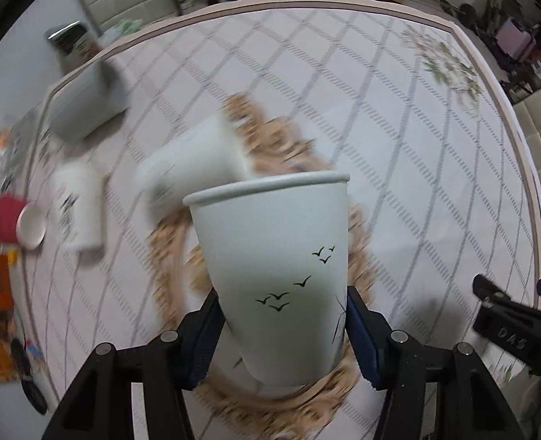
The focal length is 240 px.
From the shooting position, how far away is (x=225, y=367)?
20.1 cm

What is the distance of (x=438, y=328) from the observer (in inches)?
7.52

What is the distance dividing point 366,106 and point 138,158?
268 millimetres

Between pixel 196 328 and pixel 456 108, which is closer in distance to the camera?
pixel 196 328

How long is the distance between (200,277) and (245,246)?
15.8cm

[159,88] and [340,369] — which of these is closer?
[340,369]

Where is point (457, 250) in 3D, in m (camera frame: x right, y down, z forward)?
(0.208, 0.032, 0.202)

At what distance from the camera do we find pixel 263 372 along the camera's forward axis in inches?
3.69

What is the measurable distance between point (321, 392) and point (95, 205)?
0.302 metres

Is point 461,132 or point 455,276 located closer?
point 455,276

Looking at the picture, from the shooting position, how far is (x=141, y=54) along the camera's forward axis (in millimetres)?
271

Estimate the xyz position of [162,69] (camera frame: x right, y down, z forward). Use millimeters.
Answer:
(-154, -211, 259)

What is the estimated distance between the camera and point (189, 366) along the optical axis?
0.206 ft

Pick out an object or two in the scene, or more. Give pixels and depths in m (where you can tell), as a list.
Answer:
- pale paper cup (277, 258): 0.076 m
- grey box (87, 100)
- white cup (80, 208): 0.183 m

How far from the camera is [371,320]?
81mm

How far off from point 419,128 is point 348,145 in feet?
0.333

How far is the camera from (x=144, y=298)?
8.53 inches

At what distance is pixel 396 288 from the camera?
20.2 cm
